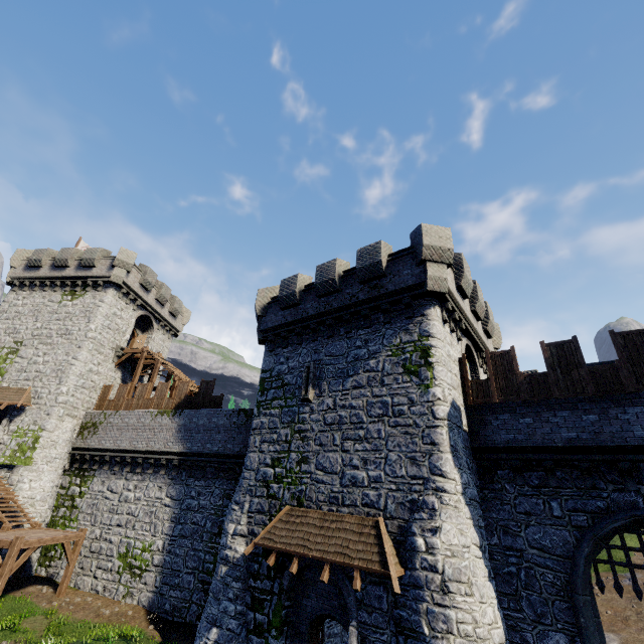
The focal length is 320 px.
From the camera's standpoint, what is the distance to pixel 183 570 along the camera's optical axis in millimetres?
16641

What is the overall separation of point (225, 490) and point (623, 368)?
18.6 meters

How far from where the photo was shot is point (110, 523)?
19516 mm

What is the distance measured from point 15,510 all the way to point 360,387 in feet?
73.0

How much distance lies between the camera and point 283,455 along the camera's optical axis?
1441 centimetres

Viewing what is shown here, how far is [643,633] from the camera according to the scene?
19.6 m

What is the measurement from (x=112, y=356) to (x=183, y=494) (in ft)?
46.7

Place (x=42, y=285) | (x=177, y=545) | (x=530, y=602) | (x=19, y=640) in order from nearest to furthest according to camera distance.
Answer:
1. (x=530, y=602)
2. (x=19, y=640)
3. (x=177, y=545)
4. (x=42, y=285)

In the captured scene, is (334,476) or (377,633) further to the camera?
(334,476)

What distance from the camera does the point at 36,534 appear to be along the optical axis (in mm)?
16750

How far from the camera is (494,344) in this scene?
20.3 m

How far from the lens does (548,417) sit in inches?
455

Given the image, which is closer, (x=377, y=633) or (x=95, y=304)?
(x=377, y=633)

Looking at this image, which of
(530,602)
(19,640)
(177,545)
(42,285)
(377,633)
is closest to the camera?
(377,633)

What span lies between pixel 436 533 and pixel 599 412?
6.87 meters

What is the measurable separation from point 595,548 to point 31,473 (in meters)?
28.7

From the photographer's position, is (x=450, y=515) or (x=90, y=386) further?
(x=90, y=386)

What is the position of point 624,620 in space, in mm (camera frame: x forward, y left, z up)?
(21031, -19750, -19487)

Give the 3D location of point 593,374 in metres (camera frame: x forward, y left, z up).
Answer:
(11.12, -9.37, -1.83)

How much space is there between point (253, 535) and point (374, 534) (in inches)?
236

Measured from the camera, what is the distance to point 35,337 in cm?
2505

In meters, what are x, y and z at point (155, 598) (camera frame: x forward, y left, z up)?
(16.50, 8.53, -14.15)

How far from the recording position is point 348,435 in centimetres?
1289
